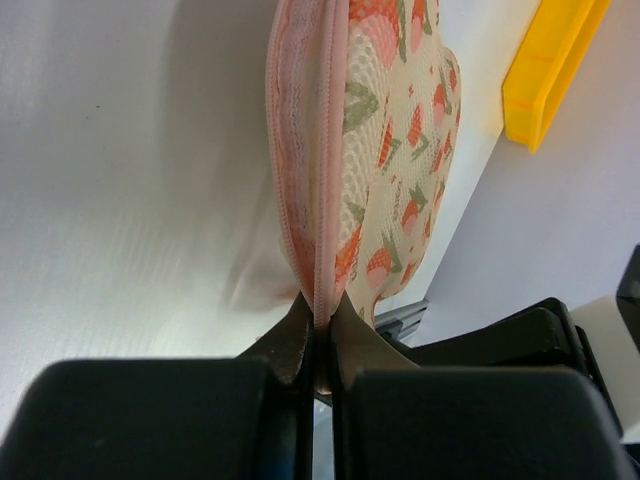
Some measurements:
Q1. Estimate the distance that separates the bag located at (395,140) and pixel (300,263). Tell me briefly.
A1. Looks like 0.085 meters.

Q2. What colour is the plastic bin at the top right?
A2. The bin is yellow.

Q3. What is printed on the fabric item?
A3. strawberries with green leaves

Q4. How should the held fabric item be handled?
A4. grip it firmly by its zippered edge and lift gently

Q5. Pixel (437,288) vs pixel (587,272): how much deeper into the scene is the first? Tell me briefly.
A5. 0.116 meters, approximately.

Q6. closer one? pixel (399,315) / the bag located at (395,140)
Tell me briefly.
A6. The bag located at (395,140) is closest.

